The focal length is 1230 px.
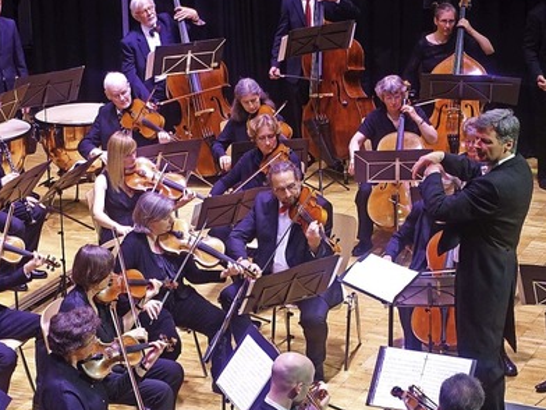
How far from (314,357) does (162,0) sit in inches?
219

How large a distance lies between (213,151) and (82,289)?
119 inches

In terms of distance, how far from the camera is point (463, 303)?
18.4 ft

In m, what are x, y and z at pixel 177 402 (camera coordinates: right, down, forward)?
(-0.52, 1.07, 6.65)

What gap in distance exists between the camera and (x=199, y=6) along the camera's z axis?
432 inches

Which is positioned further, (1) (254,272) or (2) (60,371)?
(1) (254,272)

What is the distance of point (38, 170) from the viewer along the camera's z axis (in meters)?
6.87

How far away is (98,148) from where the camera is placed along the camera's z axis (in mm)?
8296

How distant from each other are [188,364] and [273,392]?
2.14 metres

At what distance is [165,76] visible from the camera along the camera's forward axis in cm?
890

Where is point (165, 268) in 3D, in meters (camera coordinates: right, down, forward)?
(-0.57, 0.34, 6.53)

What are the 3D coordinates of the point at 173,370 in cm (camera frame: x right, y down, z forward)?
(-49, 82, 607)

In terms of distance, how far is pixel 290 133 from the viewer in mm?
8540

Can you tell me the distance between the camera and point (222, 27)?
1098cm

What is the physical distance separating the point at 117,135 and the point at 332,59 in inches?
104

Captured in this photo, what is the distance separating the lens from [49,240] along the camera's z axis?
8913 millimetres

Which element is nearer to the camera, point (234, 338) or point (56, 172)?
point (234, 338)

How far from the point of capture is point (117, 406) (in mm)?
6708

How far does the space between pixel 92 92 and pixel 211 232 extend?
4.13 meters

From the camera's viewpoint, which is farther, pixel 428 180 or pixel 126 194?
pixel 126 194

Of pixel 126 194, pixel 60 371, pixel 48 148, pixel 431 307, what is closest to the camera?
pixel 60 371

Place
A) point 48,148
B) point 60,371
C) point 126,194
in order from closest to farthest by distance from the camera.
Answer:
point 60,371, point 126,194, point 48,148

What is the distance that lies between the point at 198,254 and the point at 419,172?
1.42m
